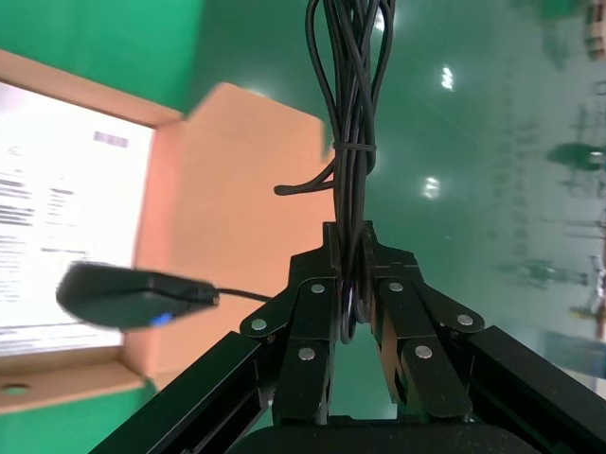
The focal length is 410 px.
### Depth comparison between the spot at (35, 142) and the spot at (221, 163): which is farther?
the spot at (221, 163)

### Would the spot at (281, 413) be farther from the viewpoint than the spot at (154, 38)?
no

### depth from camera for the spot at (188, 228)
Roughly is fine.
approximately 39 centimeters

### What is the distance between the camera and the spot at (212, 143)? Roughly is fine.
approximately 41 centimeters

